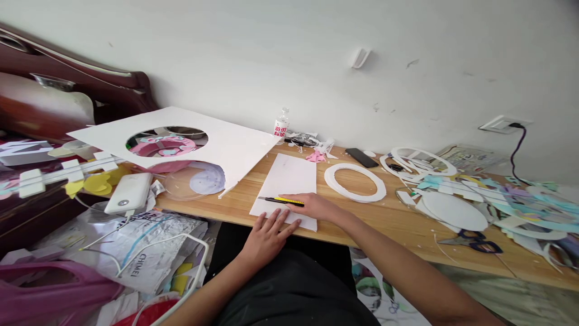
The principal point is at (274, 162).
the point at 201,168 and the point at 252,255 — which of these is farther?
the point at 201,168

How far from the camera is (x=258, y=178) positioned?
50.2cm

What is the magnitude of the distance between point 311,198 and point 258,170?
0.814 feet

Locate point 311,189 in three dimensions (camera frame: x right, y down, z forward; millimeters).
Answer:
(126, 120, 482)

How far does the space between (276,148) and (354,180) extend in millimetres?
367

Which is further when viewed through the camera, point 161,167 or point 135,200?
point 161,167

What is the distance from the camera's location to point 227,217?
0.375 meters

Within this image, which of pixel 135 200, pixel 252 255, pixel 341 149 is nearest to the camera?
pixel 252 255

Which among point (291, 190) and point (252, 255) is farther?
point (291, 190)

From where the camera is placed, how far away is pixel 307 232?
1.196ft

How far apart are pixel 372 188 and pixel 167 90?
1115 millimetres

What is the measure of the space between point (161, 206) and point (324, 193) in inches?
18.86

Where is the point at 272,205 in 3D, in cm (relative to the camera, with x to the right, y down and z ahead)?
(-0.5, 16.3, 40.7)

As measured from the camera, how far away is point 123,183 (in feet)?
1.285

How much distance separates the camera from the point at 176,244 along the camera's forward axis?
713 millimetres

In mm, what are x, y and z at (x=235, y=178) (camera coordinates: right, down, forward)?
(-111, 60, 411)

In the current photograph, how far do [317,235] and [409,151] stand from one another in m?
0.729

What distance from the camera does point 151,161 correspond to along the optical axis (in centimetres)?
41.4

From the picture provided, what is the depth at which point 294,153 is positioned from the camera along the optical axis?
64.6cm

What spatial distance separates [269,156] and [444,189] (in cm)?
67.6

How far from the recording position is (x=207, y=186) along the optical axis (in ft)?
1.442

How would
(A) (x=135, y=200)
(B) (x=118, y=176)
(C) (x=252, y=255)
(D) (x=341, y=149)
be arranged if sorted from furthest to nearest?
(D) (x=341, y=149) > (B) (x=118, y=176) > (A) (x=135, y=200) > (C) (x=252, y=255)

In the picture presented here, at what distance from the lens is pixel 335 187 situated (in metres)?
0.504
